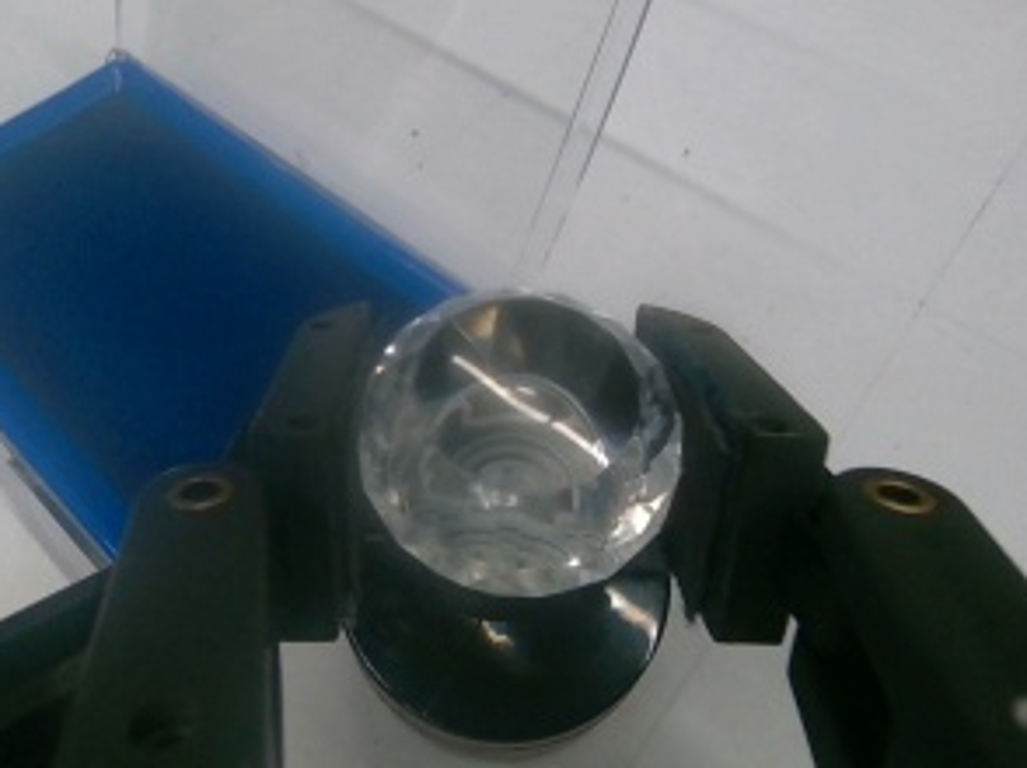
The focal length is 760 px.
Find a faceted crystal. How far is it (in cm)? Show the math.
Pixel: (518, 434)
Opposite edges: (358, 445), (679, 445)
Apparent size = 679 - 358 = 321 px
True size ~ 3.5 cm
Distance = focal length * true size / apparent size = 760 * 3.5 / 321 = 8.3 cm
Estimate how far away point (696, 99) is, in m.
0.21
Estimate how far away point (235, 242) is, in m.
0.17
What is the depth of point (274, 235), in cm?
16.9
